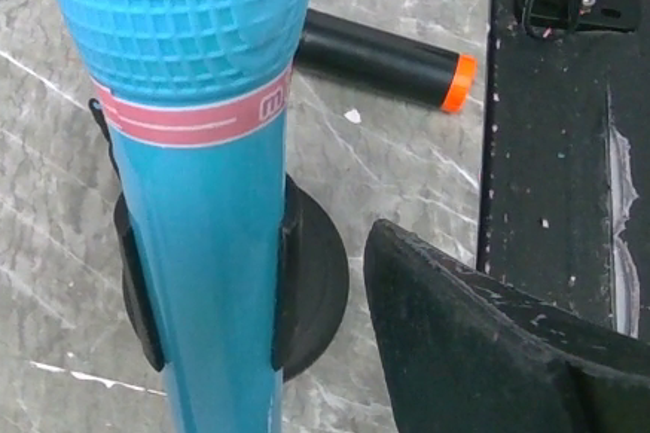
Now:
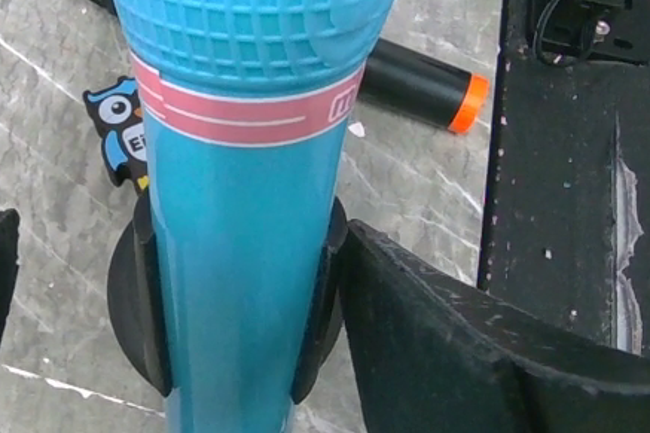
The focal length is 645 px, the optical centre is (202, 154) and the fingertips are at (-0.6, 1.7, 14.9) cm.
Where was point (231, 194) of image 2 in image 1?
[186, 187]
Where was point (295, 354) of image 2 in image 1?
[270, 326]
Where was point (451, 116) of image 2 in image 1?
[442, 97]
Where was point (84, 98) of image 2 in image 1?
[90, 106]
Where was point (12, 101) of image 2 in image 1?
[24, 114]
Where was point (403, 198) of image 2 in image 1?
[401, 179]
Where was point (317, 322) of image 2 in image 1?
[282, 295]
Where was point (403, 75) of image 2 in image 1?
[393, 61]
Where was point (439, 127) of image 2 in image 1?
[432, 108]
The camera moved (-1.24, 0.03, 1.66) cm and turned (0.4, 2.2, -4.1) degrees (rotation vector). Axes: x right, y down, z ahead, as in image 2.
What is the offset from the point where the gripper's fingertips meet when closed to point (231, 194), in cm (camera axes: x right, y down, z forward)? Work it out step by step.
Match in image 1: (186, 187)
Lens distortion: small
Without the rotation = (186, 187) rotated by (-0.4, -2.2, 4.1) degrees = (159, 189)
Parallax in x = 159 - 231 = -72 px
Pixels from centre = 159 - 202 = -43 px
Depth = (focal length * move right - pixels from centre * move ahead) / parallax = (645 * (-1.24) - (-43) * 1.66) / (-72) = (-799.8 - (-71.38)) / (-72) = -728.42 / (-72) = 10.1 cm
Right of the camera = (x - centre x) * depth / focal length = (231 - 202) * 10.1 / 645 = 0.5 cm
Down from the camera = (y - centre y) * depth / focal length = (194 - 154) * 10.1 / 645 = 0.6 cm
Offset = (right, down, depth) - fingertips = (0.5, 0.6, 10.1) - (-0.6, 1.7, 14.9) = (1.1, -1.1, -4.8) cm
Is that point where the fingertips would close? no
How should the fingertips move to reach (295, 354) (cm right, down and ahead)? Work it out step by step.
Match in image 1: (270, 326)
Lens distortion: small
Without the rotation = (270, 326) rotated by (-0.4, -2.2, 4.1) degrees = (233, 334)
Parallax in x = 233 - 295 = -62 px
Pixels from centre = 233 - 202 = 31 px
Depth = (focal length * move right - pixels from centre * move ahead) / parallax = (645 * (-1.24) - 31 * 1.66) / (-62) = (-799.8 - 51.46) / (-62) = -851.26 / (-62) = 13.7 cm
Right of the camera = (x - centre x) * depth / focal length = (295 - 202) * 13.7 / 645 = 2.0 cm
Down from the camera = (y - centre y) * depth / focal length = (354 - 154) * 13.7 / 645 = 4.2 cm
Offset = (right, down, depth) - fingertips = (2.0, 4.2, 13.7) - (-0.6, 1.7, 14.9) = (2.6, 2.5, -1.2) cm
Is that point where the fingertips would close? maybe
